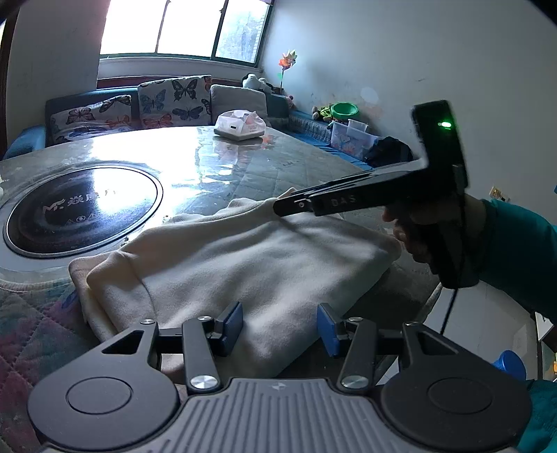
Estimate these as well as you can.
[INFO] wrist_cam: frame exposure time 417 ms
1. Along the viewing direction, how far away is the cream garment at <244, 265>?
That's 0.187 m.
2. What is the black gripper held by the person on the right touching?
A piece of light-coloured fabric
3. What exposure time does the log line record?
The log line records an exposure time of 417 ms.
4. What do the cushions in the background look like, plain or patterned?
At least two of the cushions have a dark pattern on a light background.
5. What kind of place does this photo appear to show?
An indoor room with seating by a window
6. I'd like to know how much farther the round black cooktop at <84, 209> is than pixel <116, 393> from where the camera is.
About 0.193 m.
